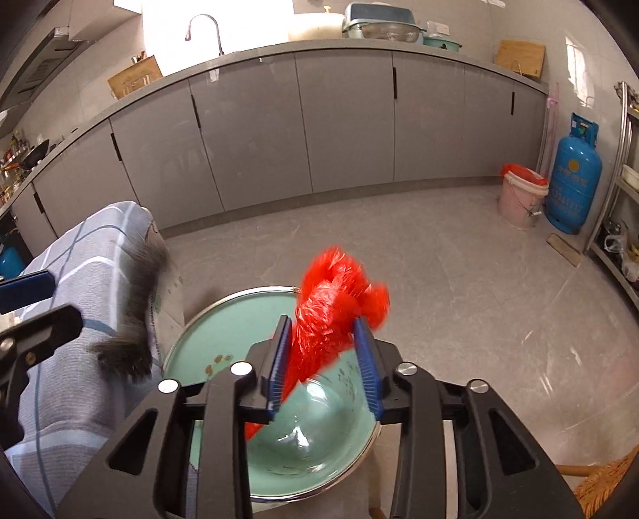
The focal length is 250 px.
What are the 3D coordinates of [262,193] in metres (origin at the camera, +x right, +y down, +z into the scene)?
(-0.262, -0.315, 1.067)

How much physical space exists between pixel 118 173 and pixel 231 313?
3.658 feet

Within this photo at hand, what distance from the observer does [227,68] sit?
2.194ft

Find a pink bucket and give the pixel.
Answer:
(519, 195)

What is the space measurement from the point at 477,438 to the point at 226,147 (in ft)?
3.56

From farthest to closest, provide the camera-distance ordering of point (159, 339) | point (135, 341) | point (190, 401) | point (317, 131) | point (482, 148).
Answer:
point (482, 148) > point (317, 131) > point (159, 339) > point (135, 341) > point (190, 401)

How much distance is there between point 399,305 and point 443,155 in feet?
2.83

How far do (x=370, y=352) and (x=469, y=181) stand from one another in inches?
58.37

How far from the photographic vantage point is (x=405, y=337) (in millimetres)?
628

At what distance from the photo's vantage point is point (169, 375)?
19.8cm

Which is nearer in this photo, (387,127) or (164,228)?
(387,127)

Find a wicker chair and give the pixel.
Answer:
(600,486)

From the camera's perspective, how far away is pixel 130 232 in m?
0.32

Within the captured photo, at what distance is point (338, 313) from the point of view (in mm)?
119

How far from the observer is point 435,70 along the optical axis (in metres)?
0.76

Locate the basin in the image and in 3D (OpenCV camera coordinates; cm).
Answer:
[224, 332], at (-11.2, 8.2, 26.7)

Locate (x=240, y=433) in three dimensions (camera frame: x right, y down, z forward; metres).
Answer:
(-0.021, 0.045, 0.051)

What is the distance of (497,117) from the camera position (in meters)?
0.92

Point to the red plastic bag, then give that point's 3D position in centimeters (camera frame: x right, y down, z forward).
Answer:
[332,306], at (0.6, 2.2, 12.0)

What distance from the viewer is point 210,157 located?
903mm

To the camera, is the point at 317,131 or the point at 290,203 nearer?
the point at 317,131
